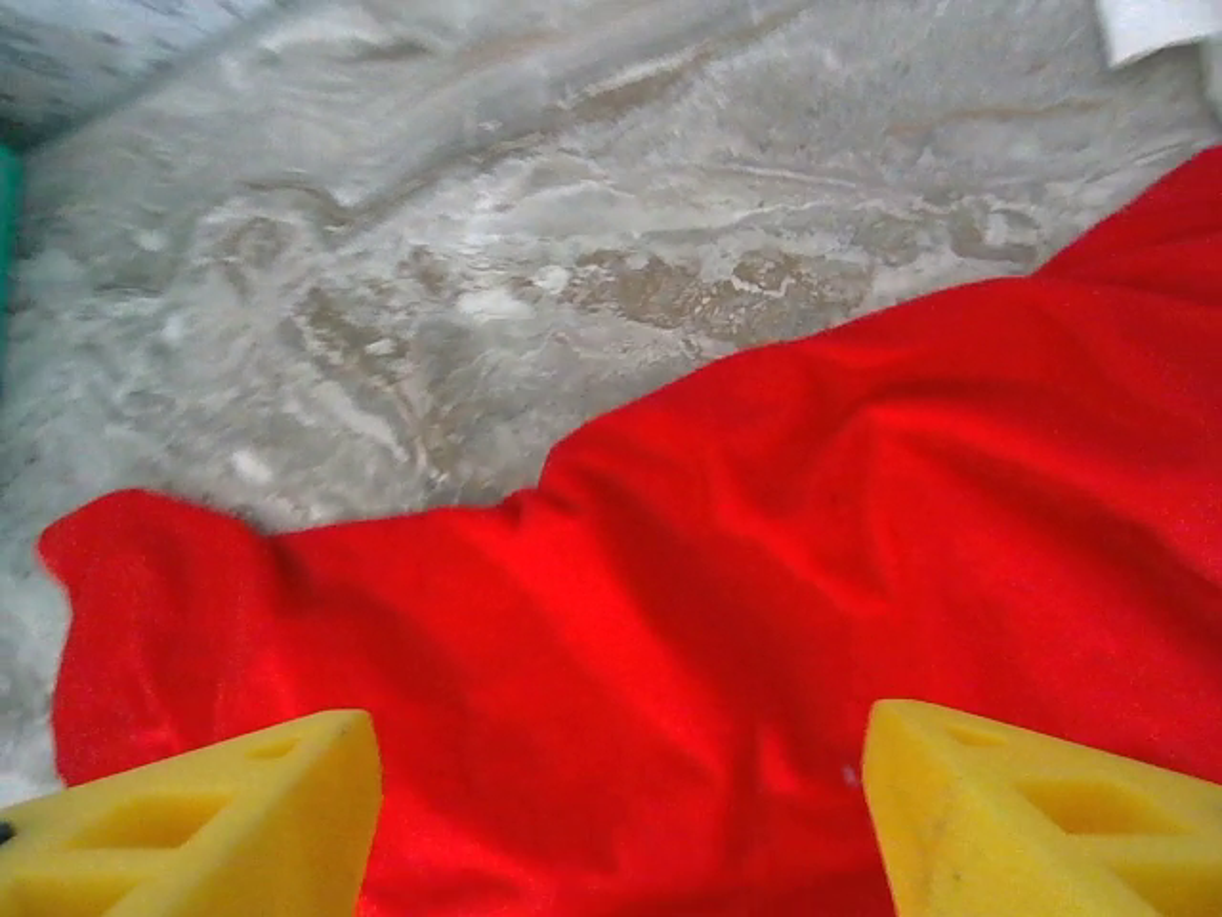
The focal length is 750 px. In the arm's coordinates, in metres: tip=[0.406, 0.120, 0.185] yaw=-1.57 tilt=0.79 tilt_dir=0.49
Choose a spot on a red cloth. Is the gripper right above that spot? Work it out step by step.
Red cloth: pixel (948, 497)
Spot straight below the gripper: (843, 673)
Offset right in the image ≈ 0.037 m
Offset up in the image ≈ 0.051 m
Image right, in the arm's axes = (cos(yaw), sin(yaw)) = (cos(-1.57), sin(-1.57)) = (0.001, -1.000)
Image up, in the arm's axes = (-sin(yaw), cos(yaw)) = (1.000, 0.001)
Move = offset right * image right + offset up * image up = 0.037 * (0.001, -1.000) + 0.051 * (1.000, 0.001) = (0.051, -0.037) m
New position = tip + move = (0.406, 0.120) + (0.051, -0.037) = (0.457, 0.083) m
Distance to move = sqrt(0.051^2 + (-0.037)^2) = 0.063 m
Lined up (within 0.02 m)? 0.063 >= 0.02, so no
